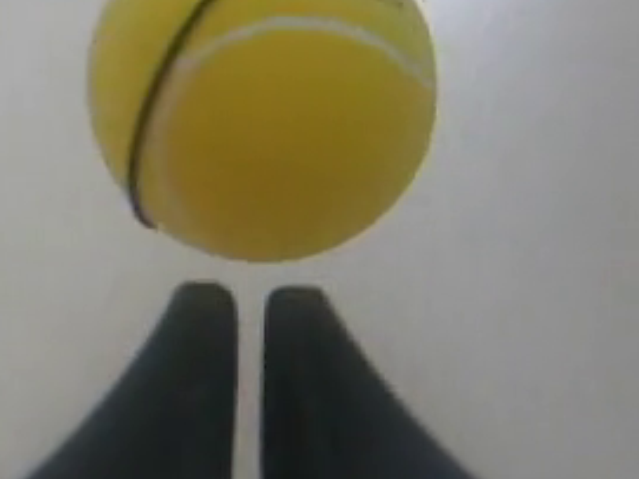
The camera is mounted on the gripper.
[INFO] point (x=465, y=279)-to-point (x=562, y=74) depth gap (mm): 62
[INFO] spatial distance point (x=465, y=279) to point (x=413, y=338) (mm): 23
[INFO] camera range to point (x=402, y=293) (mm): 261
